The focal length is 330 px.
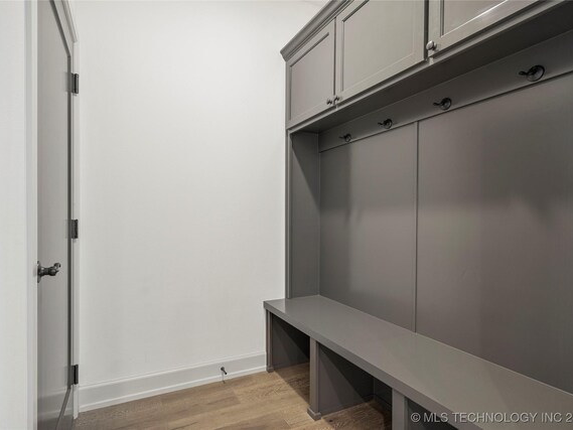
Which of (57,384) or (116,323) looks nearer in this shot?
(57,384)

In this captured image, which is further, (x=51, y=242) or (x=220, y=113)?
(x=220, y=113)

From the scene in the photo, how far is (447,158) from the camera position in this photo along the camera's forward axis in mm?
1641

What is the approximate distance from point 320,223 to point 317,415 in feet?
4.18

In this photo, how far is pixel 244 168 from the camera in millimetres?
2348

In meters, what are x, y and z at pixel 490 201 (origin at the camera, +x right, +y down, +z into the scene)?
(0.88, -0.06, 1.47)

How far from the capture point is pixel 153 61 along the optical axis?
205cm

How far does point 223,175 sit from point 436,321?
5.10ft

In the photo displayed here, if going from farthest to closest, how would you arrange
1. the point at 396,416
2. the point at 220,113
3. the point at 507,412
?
1. the point at 220,113
2. the point at 396,416
3. the point at 507,412

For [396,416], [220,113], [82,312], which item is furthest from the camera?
[220,113]

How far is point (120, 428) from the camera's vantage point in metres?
1.75

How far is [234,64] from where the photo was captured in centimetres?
230

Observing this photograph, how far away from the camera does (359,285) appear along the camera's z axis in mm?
2167

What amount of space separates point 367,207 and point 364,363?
37.0 inches

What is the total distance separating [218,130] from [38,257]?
141 centimetres

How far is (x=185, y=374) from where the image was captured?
2157 millimetres

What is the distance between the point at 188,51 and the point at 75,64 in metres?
0.68

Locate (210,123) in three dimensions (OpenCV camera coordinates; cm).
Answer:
(-52, -62, 222)

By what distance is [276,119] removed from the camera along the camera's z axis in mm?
2469

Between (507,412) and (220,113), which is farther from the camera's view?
(220,113)

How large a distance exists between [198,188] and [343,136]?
3.44ft

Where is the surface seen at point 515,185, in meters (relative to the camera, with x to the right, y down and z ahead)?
(0.93, -0.12, 1.39)

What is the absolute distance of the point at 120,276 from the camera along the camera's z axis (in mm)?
1980
